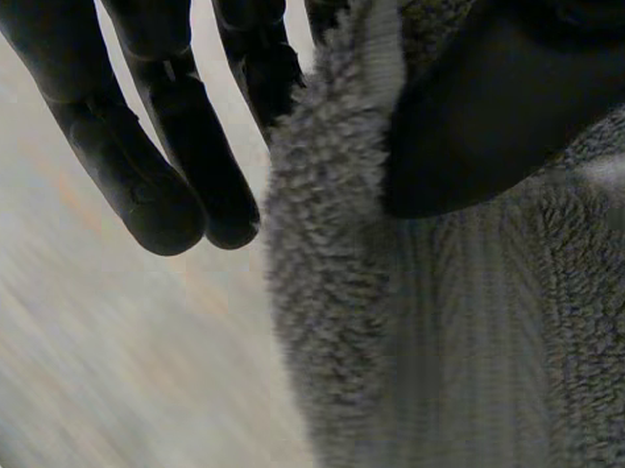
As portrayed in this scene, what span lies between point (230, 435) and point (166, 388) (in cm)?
8.1

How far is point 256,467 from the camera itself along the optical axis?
513 millimetres

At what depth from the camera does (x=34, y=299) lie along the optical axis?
53.4 cm

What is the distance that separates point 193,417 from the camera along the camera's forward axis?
20.47 inches

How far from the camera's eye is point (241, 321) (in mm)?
534

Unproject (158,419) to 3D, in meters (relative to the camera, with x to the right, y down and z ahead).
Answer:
(-0.157, 0.190, 0.519)

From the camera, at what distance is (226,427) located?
519 millimetres

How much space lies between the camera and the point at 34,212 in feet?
1.789

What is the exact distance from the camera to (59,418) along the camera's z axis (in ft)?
1.698

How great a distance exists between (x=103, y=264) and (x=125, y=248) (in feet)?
0.092

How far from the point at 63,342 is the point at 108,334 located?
4.7 centimetres

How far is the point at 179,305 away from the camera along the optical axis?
0.536 meters

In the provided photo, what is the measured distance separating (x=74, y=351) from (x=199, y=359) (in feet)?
0.426

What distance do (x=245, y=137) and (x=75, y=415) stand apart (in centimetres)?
33.8

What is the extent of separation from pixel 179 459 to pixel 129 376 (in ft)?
0.323

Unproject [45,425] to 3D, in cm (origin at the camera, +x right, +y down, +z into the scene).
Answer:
(-27.2, 19.5, 51.6)

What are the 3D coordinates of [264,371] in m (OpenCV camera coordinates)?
(-0.049, 0.141, 0.527)

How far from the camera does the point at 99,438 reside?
0.514 metres
